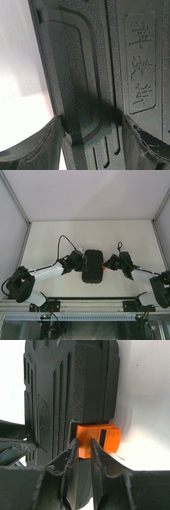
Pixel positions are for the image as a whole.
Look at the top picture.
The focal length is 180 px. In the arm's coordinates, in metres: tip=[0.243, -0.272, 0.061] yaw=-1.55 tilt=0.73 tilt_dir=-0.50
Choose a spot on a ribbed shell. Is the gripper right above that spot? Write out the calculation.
Ribbed shell: pixel (148, 56)
Going straight down, the gripper lands at: (92, 120)
Error right in the image ≈ 0.042 m
Error up in the image ≈ 0.051 m
Image right, in the arm's axes = (cos(yaw), sin(yaw)) = (cos(-1.55), sin(-1.55)) = (0.021, -1.000)
Image up, in the arm's axes = (-sin(yaw), cos(yaw)) = (1.000, 0.021)
Move = error right × image right + error up × image up = 0.042 × (0.021, -1.000) + 0.051 × (1.000, 0.021) = (0.052, -0.041) m
Target = tip + move = (0.243, -0.272) + (0.052, -0.041) = (0.295, -0.313) m
Length of the move = √(0.052² + (-0.041)²) = 0.066 m
Lined up (within 0.02 m)? 0.066 ≥ 0.02, so no
